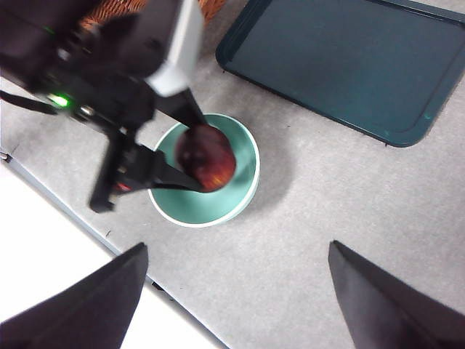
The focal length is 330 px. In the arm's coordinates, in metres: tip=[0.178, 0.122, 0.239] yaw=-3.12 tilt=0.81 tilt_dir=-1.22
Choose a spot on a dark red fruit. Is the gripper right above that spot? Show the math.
Dark red fruit: at (204, 154)
Going straight down, the gripper lands at: (309, 286)
Offset right in the image ≈ -0.073 m
Offset up in the image ≈ 0.105 m
Image right, in the arm's axes = (cos(yaw), sin(yaw)) = (cos(-3.12), sin(-3.12)) = (-1.000, -0.022)
Image up, in the arm's axes = (-sin(yaw), cos(yaw)) = (0.022, -1.000)
Move = offset right * image right + offset up * image up = -0.073 * (-1.000, -0.022) + 0.105 * (0.022, -1.000) = (0.075, -0.103) m
Goal = tip + move = (0.178, 0.122) + (0.075, -0.103) = (0.253, 0.019) m
Distance to move = sqrt(0.075^2 + (-0.103)^2) = 0.127 m
Lined up (within 0.02 m)? 0.127 >= 0.02, so no
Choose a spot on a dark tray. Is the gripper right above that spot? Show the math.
Dark tray: at (376, 65)
Going straight down, the gripper lands at: (309, 286)
Offset right in the image ≈ 0.090 m
Offset up in the image ≈ 0.229 m
Image right, in the arm's axes = (cos(yaw), sin(yaw)) = (cos(-3.12), sin(-3.12)) = (-1.000, -0.022)
Image up, in the arm's axes = (-sin(yaw), cos(yaw)) = (0.022, -1.000)
Move = offset right * image right + offset up * image up = 0.090 * (-1.000, -0.022) + 0.229 * (0.022, -1.000) = (-0.085, -0.231) m
Goal = tip + move = (0.178, 0.122) + (-0.085, -0.231) = (0.093, -0.109) m
Distance to move = sqrt((-0.085)^2 + (-0.231)^2) = 0.246 m
Lined up (within 0.02 m)? 0.246 >= 0.02, so no
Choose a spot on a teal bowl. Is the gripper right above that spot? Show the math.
Teal bowl: at (189, 209)
Going straight down, the gripper lands at: (309, 286)
Offset right in the image ≈ -0.119 m
Offset up in the image ≈ 0.079 m
Image right, in the arm's axes = (cos(yaw), sin(yaw)) = (cos(-3.12), sin(-3.12)) = (-1.000, -0.022)
Image up, in the arm's axes = (-sin(yaw), cos(yaw)) = (0.022, -1.000)
Move = offset right * image right + offset up * image up = -0.119 * (-1.000, -0.022) + 0.079 * (0.022, -1.000) = (0.121, -0.076) m
Goal = tip + move = (0.178, 0.122) + (0.121, -0.076) = (0.299, 0.046) m
Distance to move = sqrt(0.121^2 + (-0.076)^2) = 0.143 m
Lined up (within 0.02 m)? 0.143 >= 0.02, so no
